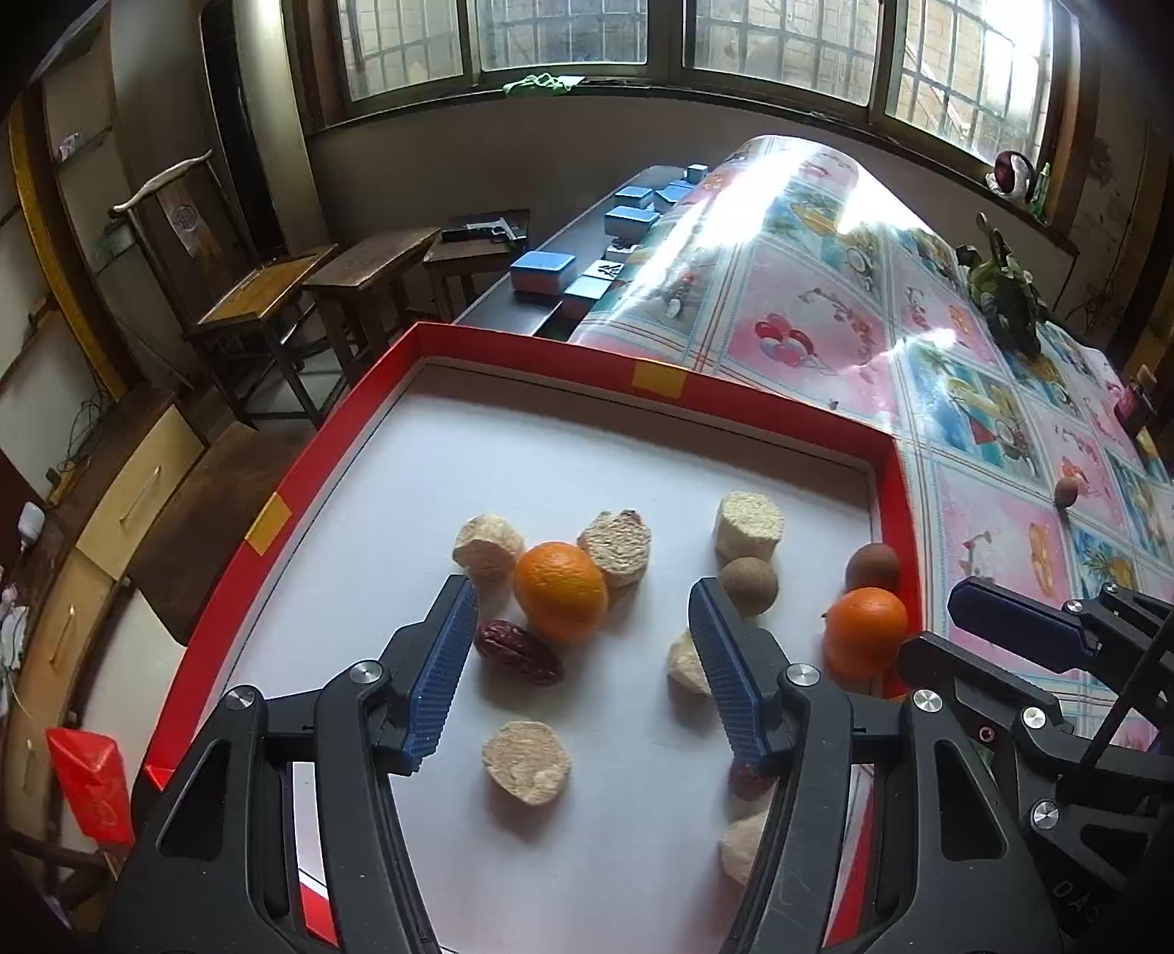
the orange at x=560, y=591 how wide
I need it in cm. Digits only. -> 2.6
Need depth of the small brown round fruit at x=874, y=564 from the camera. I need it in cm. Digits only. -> 15.0
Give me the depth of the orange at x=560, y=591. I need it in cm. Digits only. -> 13.2
